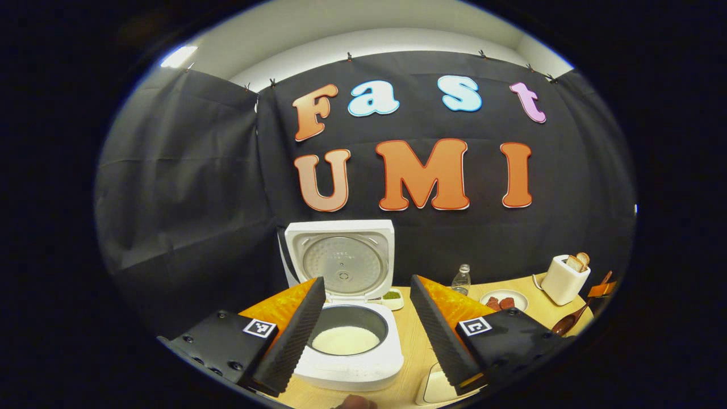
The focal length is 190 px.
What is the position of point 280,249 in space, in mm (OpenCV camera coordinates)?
(-524, 309, 1048)

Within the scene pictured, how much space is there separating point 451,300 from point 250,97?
1.496m

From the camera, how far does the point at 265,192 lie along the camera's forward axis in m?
1.001

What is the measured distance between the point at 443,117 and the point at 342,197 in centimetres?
60.8

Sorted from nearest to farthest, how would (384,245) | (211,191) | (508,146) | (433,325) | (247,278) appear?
(433,325) → (384,245) → (508,146) → (211,191) → (247,278)

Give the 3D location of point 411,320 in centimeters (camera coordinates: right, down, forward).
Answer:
(16.7, 44.5, 49.2)

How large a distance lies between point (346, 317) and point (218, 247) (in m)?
0.651

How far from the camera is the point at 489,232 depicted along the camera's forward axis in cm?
57.6

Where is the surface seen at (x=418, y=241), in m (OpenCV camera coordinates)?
(0.232, 0.167, 0.722)

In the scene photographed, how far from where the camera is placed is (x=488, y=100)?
0.499 m

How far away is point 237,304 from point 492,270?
3.958 feet

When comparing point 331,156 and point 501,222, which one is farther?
point 331,156

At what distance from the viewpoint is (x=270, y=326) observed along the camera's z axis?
0.062m

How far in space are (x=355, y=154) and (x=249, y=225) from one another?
27.02 inches

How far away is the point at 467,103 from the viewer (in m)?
0.548

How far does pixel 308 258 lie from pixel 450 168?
59.5cm

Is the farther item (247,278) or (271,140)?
(271,140)

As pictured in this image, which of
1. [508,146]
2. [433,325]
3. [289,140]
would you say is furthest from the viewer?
[289,140]

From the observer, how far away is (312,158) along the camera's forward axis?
87.2 centimetres

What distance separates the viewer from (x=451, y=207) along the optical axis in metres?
0.642

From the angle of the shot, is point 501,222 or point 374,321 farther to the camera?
point 501,222

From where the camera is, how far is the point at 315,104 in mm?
827

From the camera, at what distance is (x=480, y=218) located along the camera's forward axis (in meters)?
0.596
